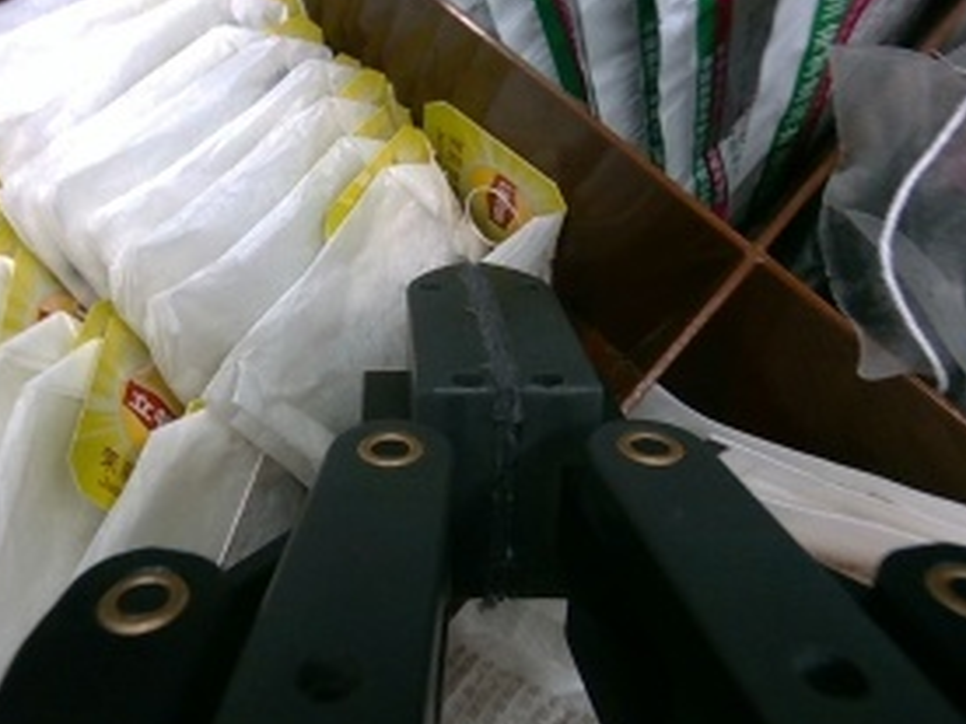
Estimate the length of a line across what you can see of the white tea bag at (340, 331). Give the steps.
Physical size ≈ 5.3 cm
Edge pixels: (250, 443), (449, 199)
Apparent size = sqrt((449 - 250)^2 + (443 - 199)^2) = 315 px
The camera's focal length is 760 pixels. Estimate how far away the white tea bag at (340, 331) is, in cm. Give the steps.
Distance from the camera = focal length * physical size / apparent size = 760 * 5.3 / 315 = 12.8 cm
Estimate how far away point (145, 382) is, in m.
0.115
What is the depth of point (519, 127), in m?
0.122
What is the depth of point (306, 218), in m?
0.120
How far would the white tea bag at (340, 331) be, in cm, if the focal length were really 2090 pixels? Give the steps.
Distance from the camera = focal length * physical size / apparent size = 2090 * 5.3 / 315 = 35.2 cm
